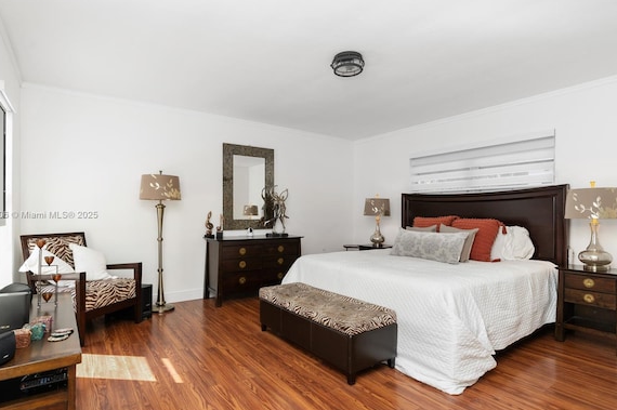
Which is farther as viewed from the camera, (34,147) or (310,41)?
(34,147)

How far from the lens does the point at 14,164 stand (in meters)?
3.16

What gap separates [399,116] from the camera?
15.1 ft

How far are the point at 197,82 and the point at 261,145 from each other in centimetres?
169

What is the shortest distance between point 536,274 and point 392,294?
1.46 meters

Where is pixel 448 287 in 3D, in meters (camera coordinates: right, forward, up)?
(0.95, 2.34, -0.56)

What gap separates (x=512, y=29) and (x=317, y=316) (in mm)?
2450

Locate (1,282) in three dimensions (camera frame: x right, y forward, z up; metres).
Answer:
(-2.52, 2.79, -0.64)

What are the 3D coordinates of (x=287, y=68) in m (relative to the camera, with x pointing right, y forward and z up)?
(-0.19, 3.10, 1.21)

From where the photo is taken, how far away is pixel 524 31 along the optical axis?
249cm

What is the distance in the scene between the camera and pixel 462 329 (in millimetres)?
2230

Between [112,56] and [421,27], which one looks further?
[112,56]

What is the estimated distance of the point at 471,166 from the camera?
14.5 ft

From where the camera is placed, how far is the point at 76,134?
12.3ft

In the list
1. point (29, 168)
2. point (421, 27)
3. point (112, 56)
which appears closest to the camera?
point (421, 27)

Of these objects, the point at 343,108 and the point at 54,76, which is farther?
the point at 343,108

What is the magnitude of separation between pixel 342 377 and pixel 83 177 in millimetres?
3385

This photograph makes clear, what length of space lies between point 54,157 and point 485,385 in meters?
4.42

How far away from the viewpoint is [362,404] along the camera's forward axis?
6.68 ft

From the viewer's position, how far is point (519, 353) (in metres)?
2.83

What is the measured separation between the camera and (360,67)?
2.85 metres

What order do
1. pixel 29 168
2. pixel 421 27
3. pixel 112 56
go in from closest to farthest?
pixel 421 27 < pixel 112 56 < pixel 29 168

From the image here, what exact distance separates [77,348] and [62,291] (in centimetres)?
182
